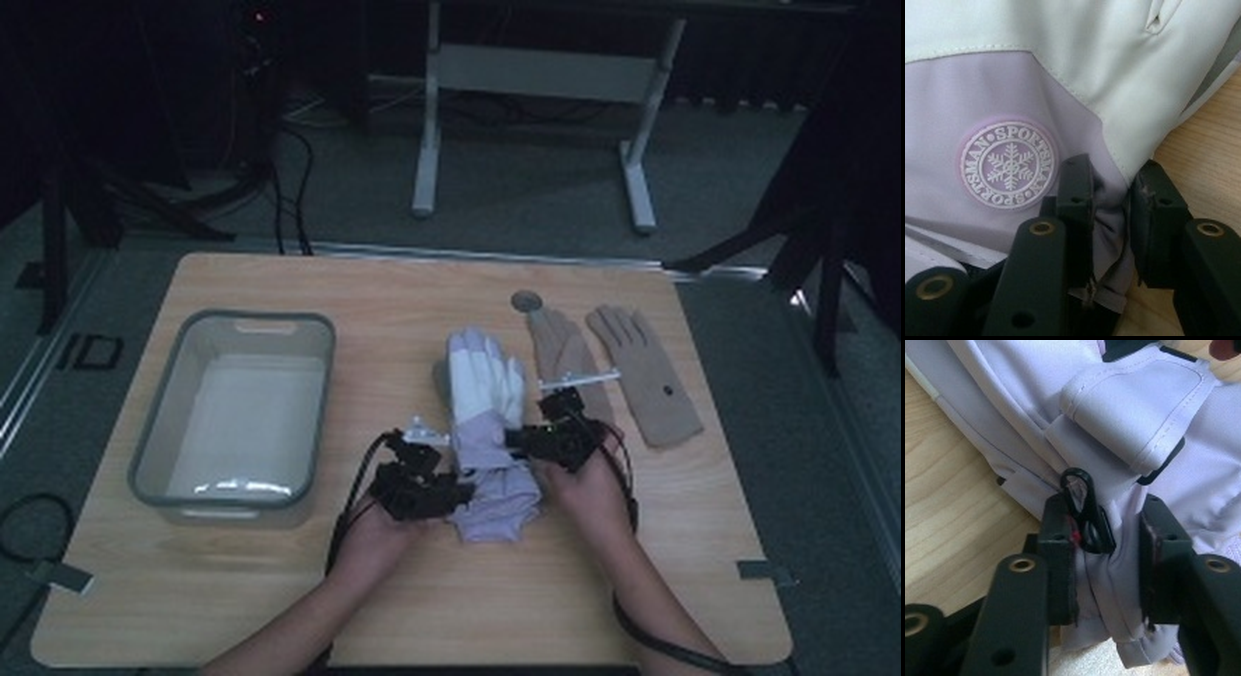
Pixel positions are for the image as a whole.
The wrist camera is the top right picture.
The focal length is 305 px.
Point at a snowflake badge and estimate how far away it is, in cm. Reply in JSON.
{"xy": [1007, 167], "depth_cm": 8.8}
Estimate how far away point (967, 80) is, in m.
0.082
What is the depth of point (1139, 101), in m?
0.089
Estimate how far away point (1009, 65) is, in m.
0.082
